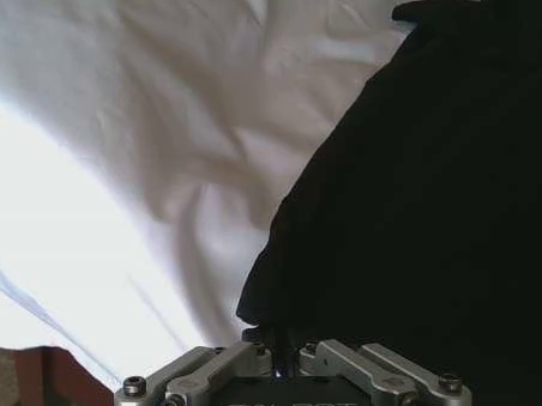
Input: How far into the scene is the surface at [426, 2], counting from the camera?
Output: 481 millimeters.
Input: From where this photo was taken, how far away is the surface at [136, 144]?
Output: 242 millimeters.
Input: Depth to the surface at [517, 48], please.
Output: 473 millimeters.
